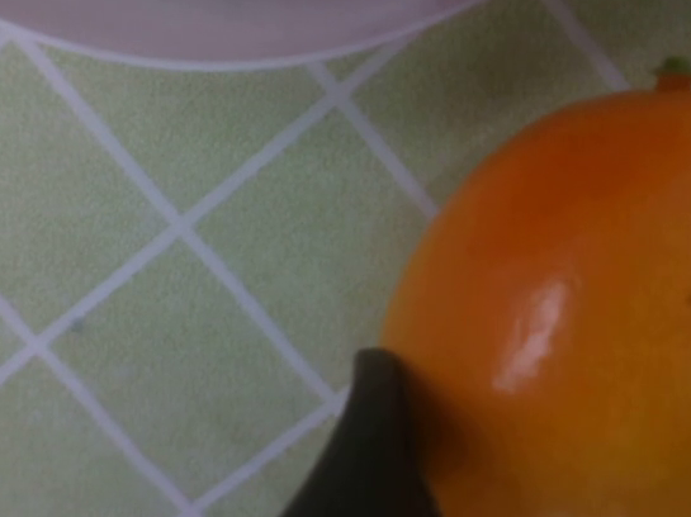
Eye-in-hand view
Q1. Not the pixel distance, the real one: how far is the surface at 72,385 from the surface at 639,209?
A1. 0.108 m

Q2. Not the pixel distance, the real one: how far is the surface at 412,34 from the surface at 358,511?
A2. 0.089 m

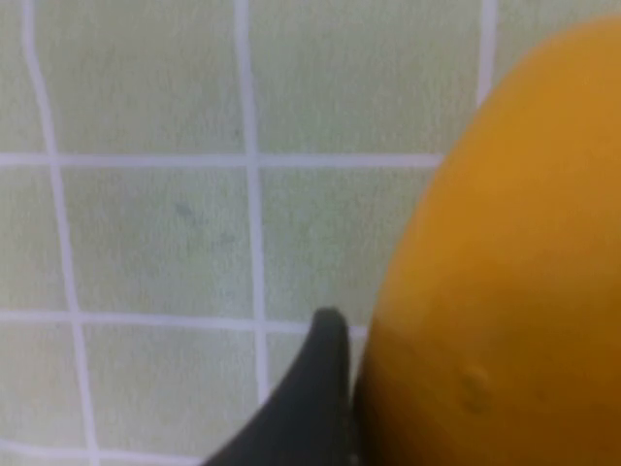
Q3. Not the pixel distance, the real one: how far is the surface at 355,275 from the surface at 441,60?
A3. 0.046 m

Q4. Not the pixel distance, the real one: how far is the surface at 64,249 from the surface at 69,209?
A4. 0.010 m

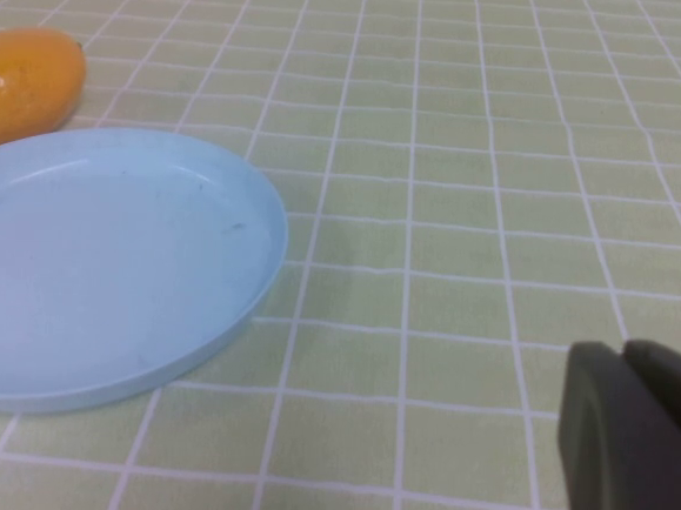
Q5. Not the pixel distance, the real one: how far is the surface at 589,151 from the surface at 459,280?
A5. 0.140 m

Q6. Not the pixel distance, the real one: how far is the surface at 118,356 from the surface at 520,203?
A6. 0.207 m

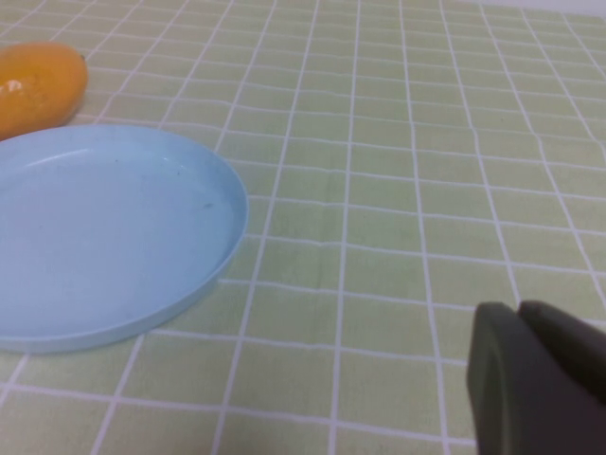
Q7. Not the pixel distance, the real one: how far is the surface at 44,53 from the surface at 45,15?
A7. 0.169 m

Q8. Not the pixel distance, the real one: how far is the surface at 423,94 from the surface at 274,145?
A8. 0.145 m

